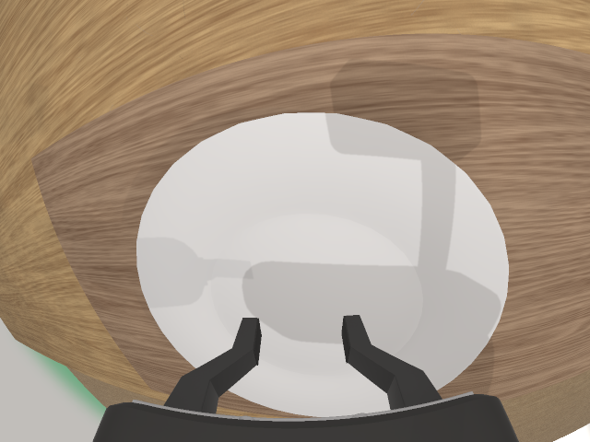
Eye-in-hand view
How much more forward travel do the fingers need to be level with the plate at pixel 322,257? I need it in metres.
0.045 m
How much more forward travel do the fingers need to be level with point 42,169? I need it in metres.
0.100 m
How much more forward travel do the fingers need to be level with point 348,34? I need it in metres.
0.051 m
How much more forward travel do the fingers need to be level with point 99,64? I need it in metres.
0.082 m
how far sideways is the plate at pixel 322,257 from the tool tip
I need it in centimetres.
1.3 cm right
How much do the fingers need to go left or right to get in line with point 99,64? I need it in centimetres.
14.3 cm left
